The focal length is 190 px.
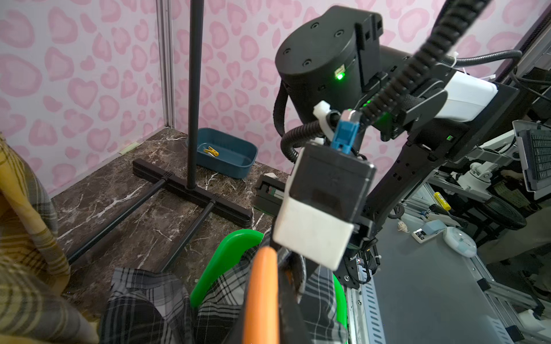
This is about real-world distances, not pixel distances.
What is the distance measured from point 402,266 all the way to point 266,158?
595 millimetres

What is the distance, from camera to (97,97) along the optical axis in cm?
53.2

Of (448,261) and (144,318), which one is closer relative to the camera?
(144,318)

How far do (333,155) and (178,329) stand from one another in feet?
1.033

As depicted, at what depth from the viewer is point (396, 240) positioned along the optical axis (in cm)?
66.3

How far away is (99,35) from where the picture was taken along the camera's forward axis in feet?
1.599

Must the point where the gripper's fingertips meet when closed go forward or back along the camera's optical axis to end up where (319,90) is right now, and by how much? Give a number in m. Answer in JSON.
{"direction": "forward", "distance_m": 0.044}

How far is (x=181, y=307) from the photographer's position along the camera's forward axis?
287 millimetres

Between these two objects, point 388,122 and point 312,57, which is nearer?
point 312,57

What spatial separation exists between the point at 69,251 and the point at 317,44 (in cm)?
56.4

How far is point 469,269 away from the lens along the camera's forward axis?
65.0cm

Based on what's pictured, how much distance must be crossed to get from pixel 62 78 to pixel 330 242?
660mm

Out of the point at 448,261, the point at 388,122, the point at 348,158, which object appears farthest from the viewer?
the point at 448,261

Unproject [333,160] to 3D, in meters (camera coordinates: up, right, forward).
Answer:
(0.004, 0.027, 0.080)

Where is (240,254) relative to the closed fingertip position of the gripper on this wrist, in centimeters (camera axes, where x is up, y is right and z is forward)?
(-11.9, -6.2, 32.5)

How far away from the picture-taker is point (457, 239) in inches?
27.30

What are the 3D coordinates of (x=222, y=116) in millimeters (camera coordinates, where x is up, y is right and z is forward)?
(214, -196, 803)

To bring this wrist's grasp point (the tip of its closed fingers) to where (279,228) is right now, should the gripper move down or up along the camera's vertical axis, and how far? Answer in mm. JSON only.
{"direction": "up", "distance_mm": 27}

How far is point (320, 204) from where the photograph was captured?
81 millimetres

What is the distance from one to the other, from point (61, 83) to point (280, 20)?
58.1 cm

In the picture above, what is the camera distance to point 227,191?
2.062ft

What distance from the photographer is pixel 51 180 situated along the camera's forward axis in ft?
1.589

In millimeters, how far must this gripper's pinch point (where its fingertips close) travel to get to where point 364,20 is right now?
160

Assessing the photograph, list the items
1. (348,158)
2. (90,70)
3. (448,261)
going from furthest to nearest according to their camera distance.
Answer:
(448,261) > (90,70) > (348,158)

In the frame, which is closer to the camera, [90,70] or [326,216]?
[326,216]

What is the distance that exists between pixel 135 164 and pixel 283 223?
0.632m

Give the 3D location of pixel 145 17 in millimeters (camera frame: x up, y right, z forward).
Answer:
(442, -381, 591)
